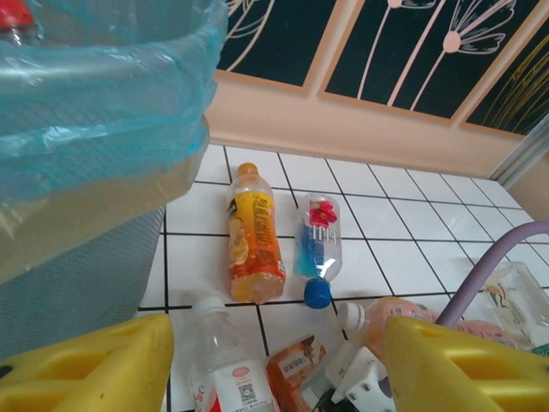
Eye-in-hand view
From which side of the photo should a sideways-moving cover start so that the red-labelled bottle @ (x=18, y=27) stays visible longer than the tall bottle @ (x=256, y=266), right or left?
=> right
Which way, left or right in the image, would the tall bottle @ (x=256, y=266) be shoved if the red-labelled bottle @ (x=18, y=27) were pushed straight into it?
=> right
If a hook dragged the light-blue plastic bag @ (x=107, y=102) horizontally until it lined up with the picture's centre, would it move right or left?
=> right
